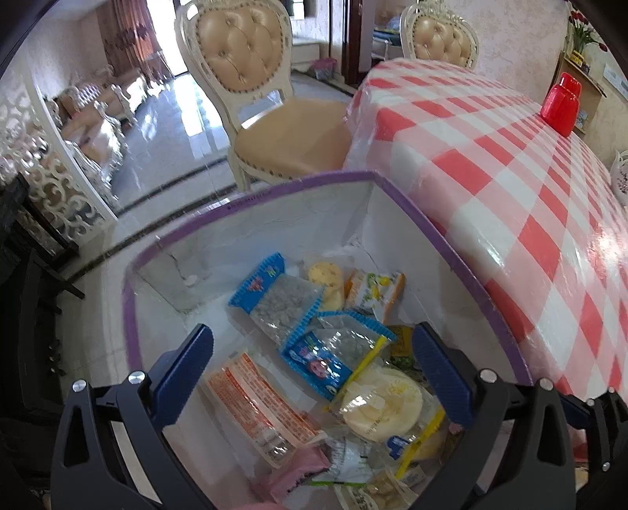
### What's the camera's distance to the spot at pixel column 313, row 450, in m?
0.171 metres

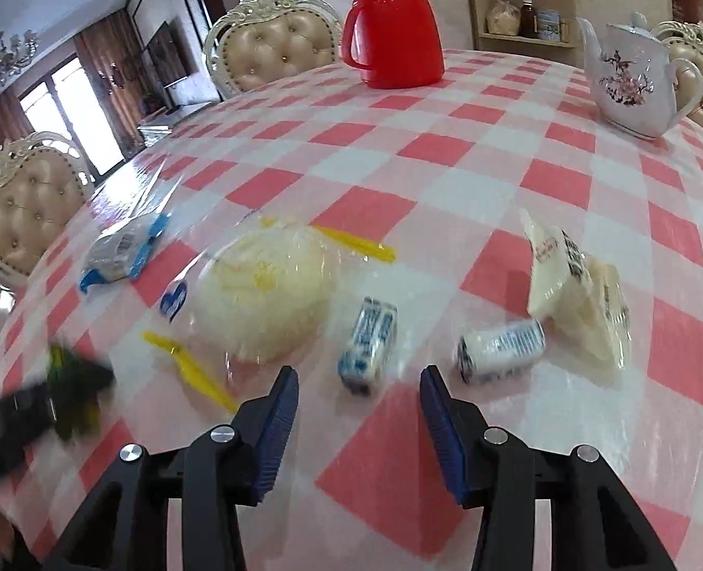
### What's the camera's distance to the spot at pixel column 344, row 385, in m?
0.134 metres

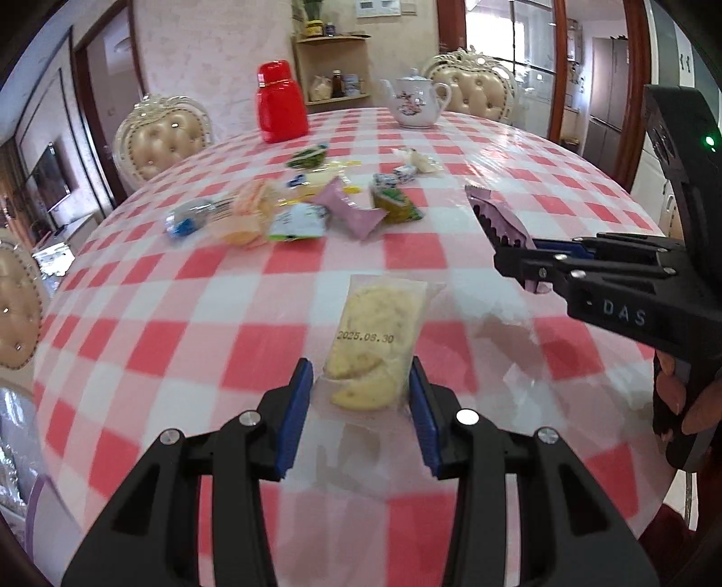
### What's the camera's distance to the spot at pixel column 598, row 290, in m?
0.078 metres

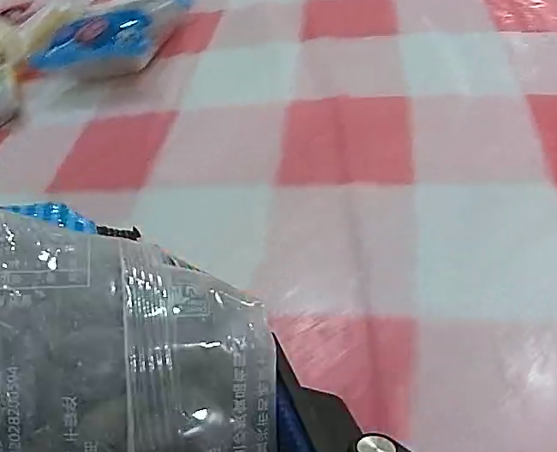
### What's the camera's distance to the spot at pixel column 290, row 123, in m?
0.232 metres

